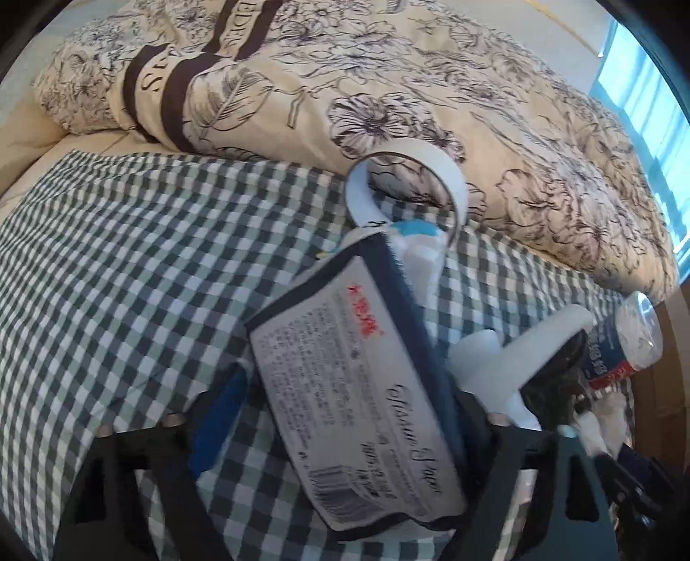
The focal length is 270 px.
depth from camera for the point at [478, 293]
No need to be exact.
0.17m.
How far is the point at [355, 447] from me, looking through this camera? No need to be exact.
0.08m.
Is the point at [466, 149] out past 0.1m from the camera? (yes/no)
Yes.
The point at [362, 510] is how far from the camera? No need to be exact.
0.07m.
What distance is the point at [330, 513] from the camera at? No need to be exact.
0.07m.
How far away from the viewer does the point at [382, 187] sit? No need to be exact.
0.20m.
